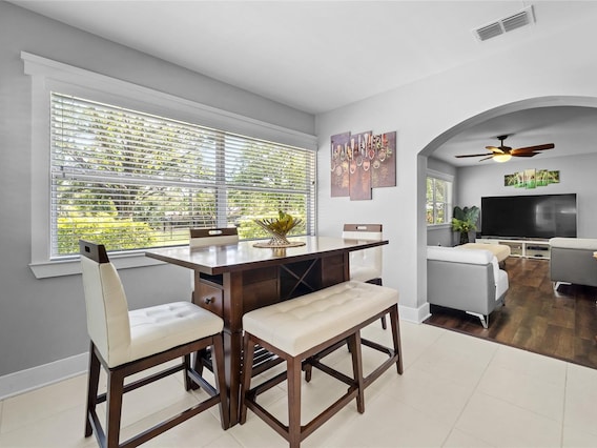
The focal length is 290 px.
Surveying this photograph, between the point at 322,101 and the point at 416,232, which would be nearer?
the point at 416,232

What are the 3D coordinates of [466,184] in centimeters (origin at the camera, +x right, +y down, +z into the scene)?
(494, -116, 814)

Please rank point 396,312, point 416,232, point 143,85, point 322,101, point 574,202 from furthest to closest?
1. point 574,202
2. point 322,101
3. point 416,232
4. point 143,85
5. point 396,312

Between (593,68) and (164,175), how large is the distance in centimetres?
359

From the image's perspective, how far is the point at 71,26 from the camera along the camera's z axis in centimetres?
224

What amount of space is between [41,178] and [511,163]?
9097mm

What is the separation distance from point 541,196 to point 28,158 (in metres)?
9.09

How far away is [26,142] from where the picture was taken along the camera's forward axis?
205 centimetres

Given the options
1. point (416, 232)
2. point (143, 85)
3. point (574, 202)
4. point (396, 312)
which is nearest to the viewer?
point (396, 312)

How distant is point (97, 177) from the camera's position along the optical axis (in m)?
2.34

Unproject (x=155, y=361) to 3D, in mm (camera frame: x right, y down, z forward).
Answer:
(-650, 627, 1343)

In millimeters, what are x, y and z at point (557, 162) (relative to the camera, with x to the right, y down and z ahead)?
(6315, -1495, 6637)

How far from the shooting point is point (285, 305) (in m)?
1.63

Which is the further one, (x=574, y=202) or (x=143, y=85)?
(x=574, y=202)

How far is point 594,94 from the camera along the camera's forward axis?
2066 mm

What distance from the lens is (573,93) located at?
214 cm

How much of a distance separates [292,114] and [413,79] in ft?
5.05

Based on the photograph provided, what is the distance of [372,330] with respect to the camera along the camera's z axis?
112 inches

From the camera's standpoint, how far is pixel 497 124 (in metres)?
4.34

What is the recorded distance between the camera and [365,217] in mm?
3520

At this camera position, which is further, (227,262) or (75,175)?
(75,175)

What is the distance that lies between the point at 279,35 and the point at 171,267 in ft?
7.20

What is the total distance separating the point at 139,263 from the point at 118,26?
1840 mm
